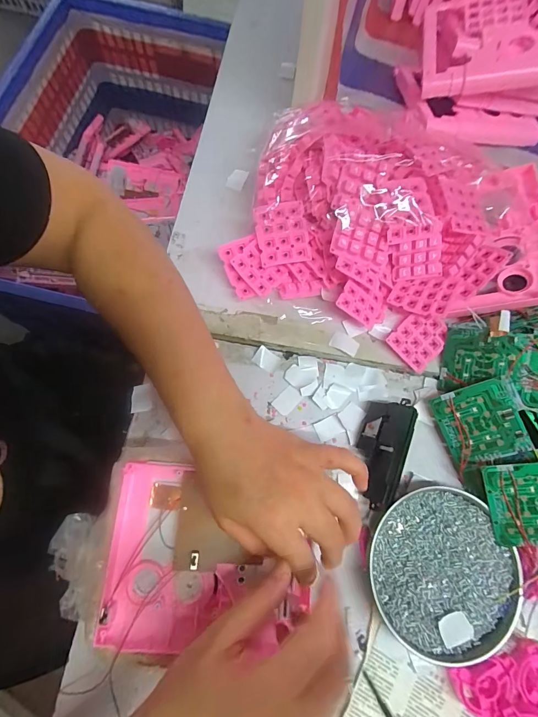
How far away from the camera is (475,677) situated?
291 mm

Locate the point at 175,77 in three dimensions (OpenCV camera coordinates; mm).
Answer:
(-264, -796, 987)

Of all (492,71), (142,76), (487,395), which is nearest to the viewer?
(487,395)

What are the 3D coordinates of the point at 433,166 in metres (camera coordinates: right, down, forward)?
(0.163, -0.191, 0.347)

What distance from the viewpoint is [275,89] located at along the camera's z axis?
18.74 inches

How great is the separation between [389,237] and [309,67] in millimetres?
215

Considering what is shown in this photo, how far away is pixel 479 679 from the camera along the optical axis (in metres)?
0.292

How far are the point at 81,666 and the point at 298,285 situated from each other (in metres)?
0.390

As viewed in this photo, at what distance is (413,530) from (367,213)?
307 millimetres

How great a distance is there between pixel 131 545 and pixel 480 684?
0.314 meters

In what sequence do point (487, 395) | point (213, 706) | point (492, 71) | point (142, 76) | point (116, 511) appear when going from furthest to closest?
point (142, 76) > point (492, 71) > point (487, 395) > point (116, 511) > point (213, 706)

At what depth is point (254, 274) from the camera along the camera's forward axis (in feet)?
1.172

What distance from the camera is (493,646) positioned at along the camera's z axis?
0.973ft

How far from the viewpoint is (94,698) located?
280 mm

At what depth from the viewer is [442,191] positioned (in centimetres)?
35.2

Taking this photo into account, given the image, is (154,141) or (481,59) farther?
(154,141)

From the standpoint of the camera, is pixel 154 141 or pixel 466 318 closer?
pixel 466 318

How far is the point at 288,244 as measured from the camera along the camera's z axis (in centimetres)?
35.0

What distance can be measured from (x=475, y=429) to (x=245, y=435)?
23.3 centimetres

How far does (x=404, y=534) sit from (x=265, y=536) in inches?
6.63

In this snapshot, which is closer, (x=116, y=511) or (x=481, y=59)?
(x=116, y=511)

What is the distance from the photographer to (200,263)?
0.388m

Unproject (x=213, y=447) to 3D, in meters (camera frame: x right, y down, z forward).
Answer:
(-0.040, 0.063, 0.248)
